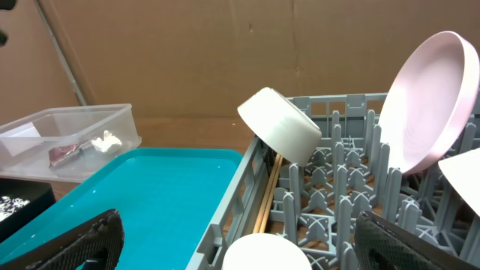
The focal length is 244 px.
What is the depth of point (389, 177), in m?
0.252
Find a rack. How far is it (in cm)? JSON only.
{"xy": [225, 218], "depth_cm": 22.6}
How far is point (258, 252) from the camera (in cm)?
16.1
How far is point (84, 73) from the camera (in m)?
0.823
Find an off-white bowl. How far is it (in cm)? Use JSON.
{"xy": [279, 124], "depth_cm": 27.3}
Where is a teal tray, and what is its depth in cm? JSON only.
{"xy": [143, 195], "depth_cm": 43.0}
